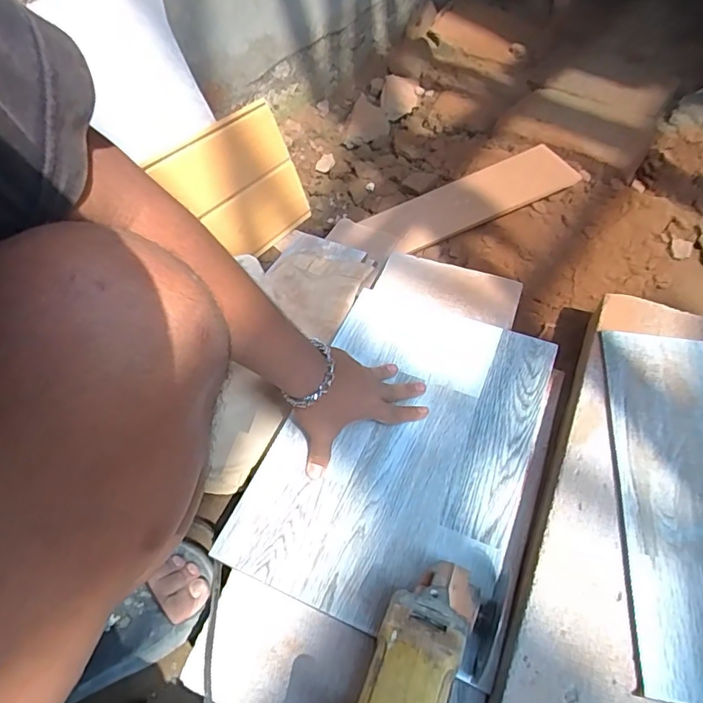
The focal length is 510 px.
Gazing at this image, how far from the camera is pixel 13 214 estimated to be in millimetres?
251

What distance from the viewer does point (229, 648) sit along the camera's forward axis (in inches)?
18.73

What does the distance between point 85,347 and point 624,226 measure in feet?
2.919

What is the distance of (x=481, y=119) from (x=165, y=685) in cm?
107.4

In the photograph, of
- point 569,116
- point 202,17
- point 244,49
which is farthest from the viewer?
point 569,116

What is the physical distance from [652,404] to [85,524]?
593 millimetres

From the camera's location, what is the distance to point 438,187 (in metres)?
0.957

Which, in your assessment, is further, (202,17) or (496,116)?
(496,116)

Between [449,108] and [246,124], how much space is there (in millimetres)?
453

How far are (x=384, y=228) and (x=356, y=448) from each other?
46.4 cm

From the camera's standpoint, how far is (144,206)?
0.318 m

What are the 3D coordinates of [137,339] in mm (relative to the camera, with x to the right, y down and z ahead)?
(-97, -5, 232)

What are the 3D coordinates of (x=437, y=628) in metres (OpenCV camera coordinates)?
(0.068, 0.218, 0.404)

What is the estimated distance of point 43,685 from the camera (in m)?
0.245

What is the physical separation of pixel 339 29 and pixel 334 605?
41.35 inches

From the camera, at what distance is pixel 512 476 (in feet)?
1.827

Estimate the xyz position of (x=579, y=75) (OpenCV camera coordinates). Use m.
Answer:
(0.483, -0.585, 1.087)

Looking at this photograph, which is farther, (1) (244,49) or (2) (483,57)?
(2) (483,57)

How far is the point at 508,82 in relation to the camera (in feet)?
3.667

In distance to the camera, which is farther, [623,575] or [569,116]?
[569,116]

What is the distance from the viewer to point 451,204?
2.988 ft

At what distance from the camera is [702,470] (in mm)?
548

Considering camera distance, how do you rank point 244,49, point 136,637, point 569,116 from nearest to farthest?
point 136,637, point 244,49, point 569,116
